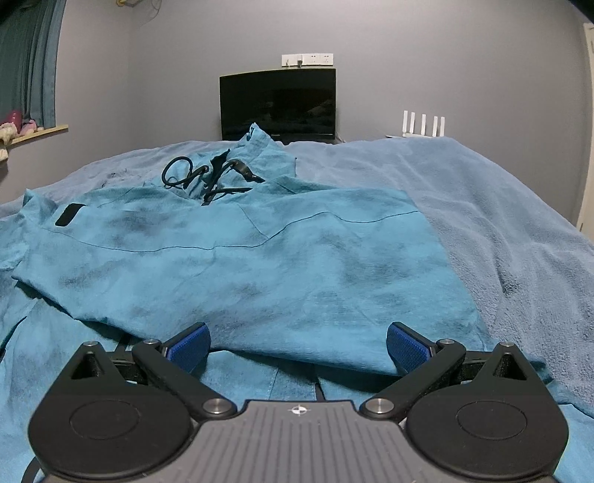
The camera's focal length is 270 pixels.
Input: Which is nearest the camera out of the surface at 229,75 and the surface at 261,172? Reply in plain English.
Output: The surface at 261,172 is closer to the camera.
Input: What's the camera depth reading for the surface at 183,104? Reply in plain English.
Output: It's roughly 190 centimetres from the lens.
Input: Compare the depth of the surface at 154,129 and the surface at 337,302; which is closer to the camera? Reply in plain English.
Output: That would be the surface at 337,302.
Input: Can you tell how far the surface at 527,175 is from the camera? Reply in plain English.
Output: Depth: 148 centimetres.
